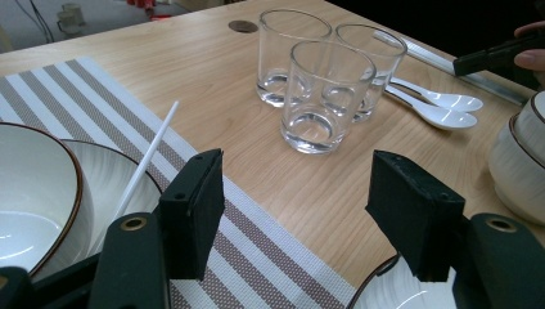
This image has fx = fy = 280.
Input: Which is further into the scene, the striped placemat at column 63, row 83 or point column 40, row 205?
Output: striped placemat at column 63, row 83
Input: Which is further into the scene, point column 85, row 121 or point column 357, row 274?
Output: point column 85, row 121
Input: Which is further into the scene, point column 301, row 129 or point column 436, row 223?
Output: point column 301, row 129
